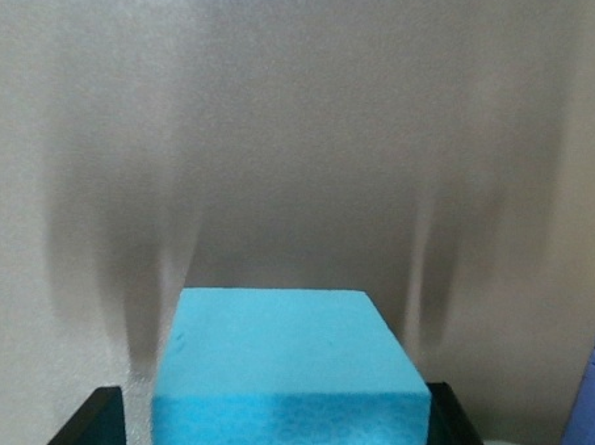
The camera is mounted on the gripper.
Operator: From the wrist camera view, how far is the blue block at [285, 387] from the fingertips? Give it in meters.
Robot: I estimate 0.060m.
